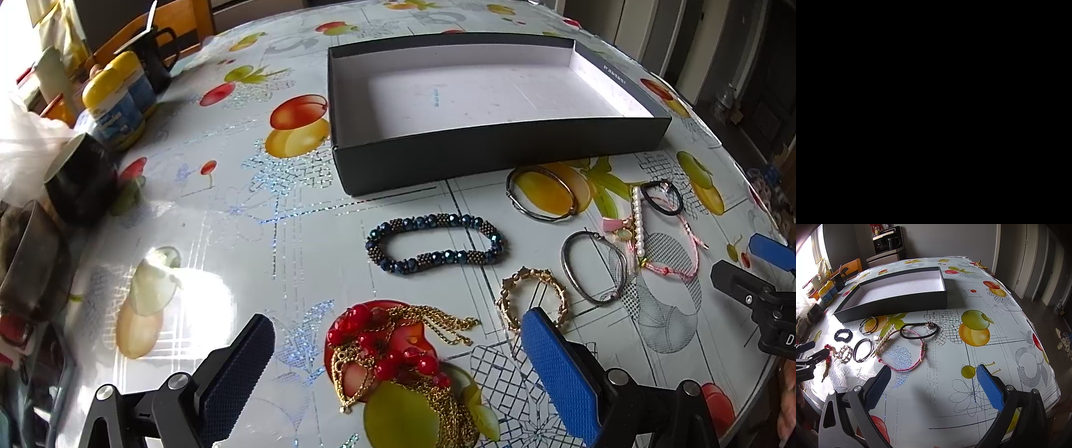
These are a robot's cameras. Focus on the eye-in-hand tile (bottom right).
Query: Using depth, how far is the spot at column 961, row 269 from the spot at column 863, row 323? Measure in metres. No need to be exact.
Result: roughly 0.41 metres
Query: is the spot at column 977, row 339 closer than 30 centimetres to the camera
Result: yes
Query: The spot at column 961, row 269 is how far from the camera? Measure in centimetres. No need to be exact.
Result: roughly 36 centimetres
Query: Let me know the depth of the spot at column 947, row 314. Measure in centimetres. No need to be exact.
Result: roughly 20 centimetres
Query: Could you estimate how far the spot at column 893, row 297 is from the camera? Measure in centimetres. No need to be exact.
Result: roughly 18 centimetres
